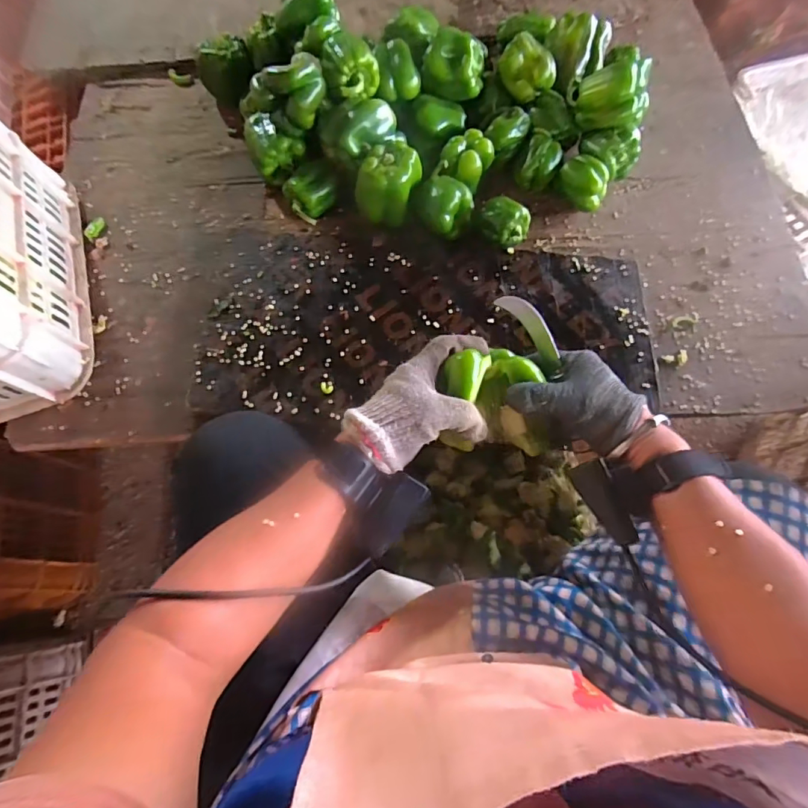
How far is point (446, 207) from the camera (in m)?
0.60
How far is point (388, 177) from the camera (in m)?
0.60
